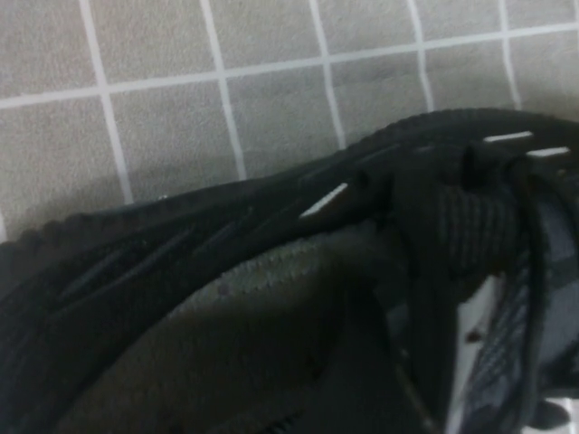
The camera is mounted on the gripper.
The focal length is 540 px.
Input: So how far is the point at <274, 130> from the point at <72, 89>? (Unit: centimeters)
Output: 6.8 centimeters
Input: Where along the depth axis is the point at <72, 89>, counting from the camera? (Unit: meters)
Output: 0.177 meters
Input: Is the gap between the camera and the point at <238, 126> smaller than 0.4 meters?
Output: yes
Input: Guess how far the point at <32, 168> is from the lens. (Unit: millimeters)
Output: 173 millimeters
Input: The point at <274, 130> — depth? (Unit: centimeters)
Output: 19.7 centimeters
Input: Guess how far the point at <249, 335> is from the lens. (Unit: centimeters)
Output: 17.9 centimeters
